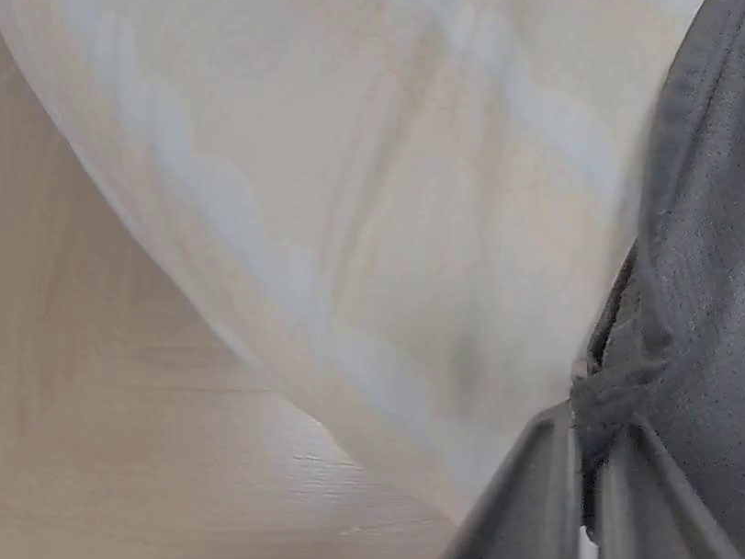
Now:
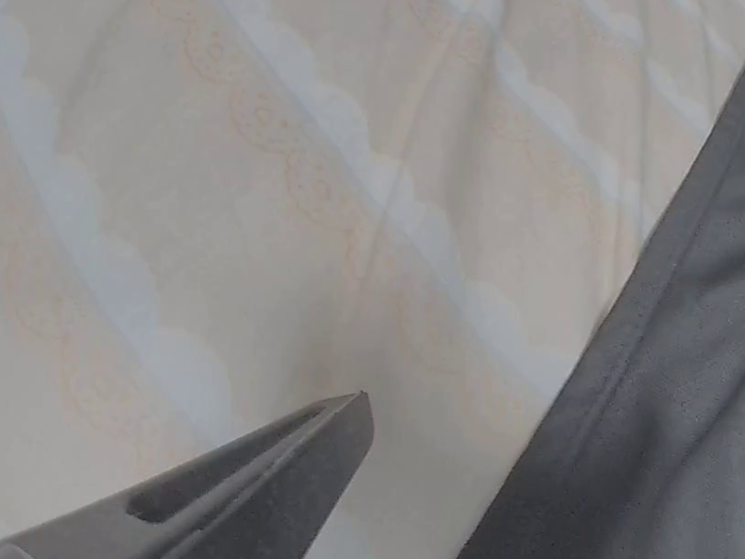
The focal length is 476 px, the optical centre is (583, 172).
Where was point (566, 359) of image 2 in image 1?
[688, 1]
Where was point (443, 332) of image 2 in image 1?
out of view
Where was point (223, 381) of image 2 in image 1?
out of view
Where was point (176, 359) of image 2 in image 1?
out of view
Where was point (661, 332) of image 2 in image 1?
out of view
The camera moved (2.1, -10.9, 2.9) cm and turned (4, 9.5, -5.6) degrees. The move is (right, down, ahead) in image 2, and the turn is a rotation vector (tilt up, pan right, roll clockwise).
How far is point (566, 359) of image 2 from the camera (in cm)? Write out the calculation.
Match in image 1: (688, 1)
Lens distortion: too large to triangulate
Depth ≈ 14.8 cm
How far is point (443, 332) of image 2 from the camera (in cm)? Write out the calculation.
Match in image 1: out of view, so can't triangulate
Depth ≈ 12.9 cm
